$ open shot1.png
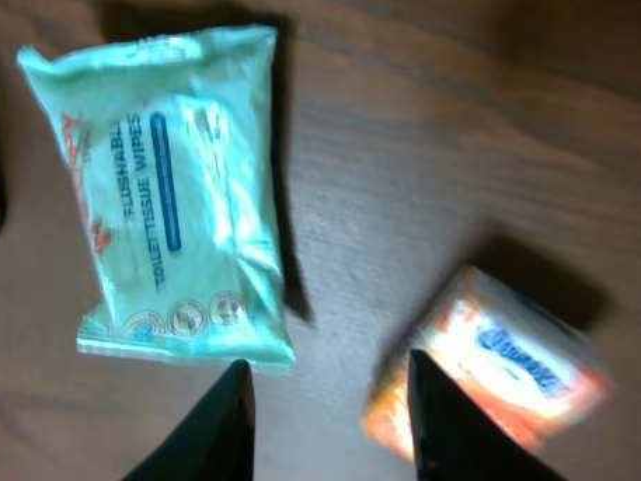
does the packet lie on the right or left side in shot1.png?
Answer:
left
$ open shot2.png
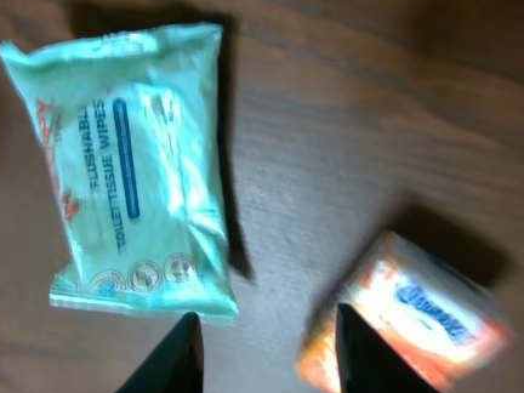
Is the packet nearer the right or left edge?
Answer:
left
